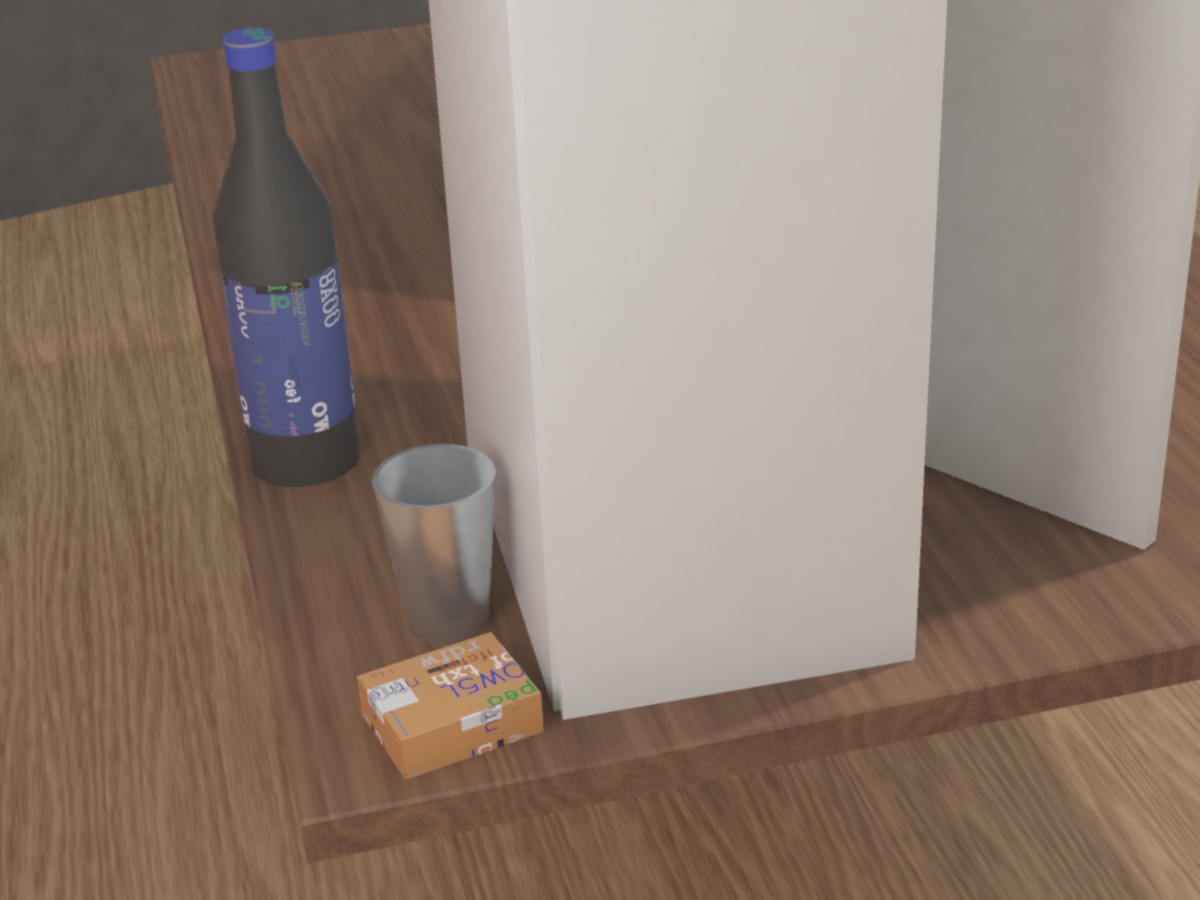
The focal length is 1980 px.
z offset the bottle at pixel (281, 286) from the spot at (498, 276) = 7 in.
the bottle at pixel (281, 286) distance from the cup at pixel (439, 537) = 9 in.
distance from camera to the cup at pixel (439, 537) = 44 in.
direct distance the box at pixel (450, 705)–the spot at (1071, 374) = 17 in.
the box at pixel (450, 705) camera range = 42 in.
